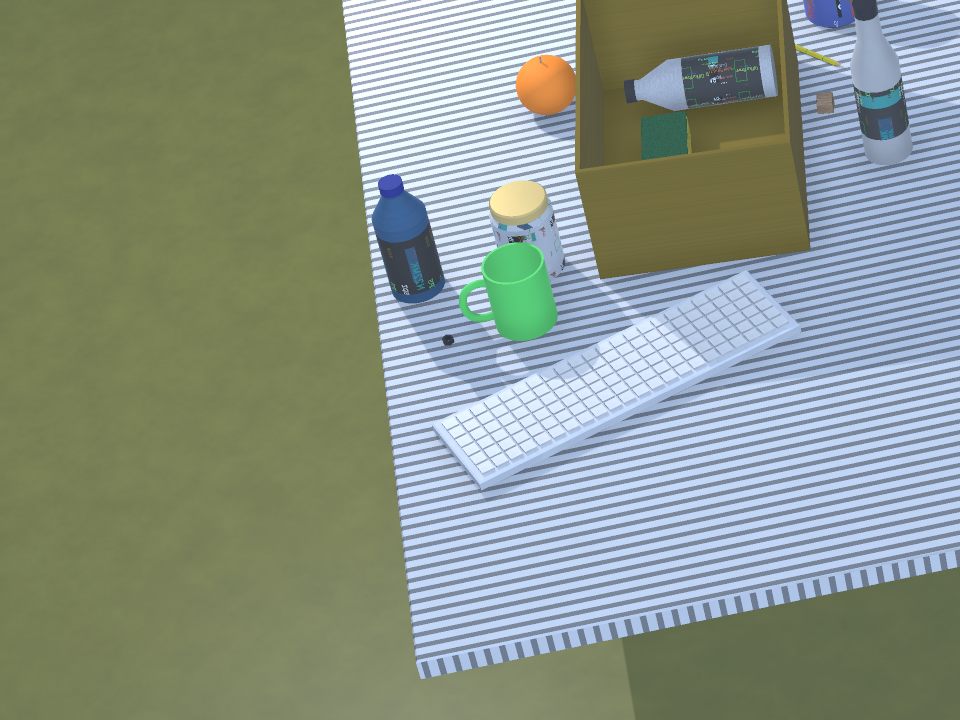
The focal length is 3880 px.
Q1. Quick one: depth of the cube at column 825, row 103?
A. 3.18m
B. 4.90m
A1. B

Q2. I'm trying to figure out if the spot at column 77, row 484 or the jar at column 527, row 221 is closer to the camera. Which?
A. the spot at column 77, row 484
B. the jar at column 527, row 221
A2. B

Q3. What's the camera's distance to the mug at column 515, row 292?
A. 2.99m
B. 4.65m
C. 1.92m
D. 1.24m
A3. B

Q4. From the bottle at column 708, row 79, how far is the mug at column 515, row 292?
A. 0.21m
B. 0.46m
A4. B

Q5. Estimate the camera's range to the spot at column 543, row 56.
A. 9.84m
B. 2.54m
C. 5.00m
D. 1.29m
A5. C

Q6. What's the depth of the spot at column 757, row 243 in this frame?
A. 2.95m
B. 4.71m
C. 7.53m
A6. B

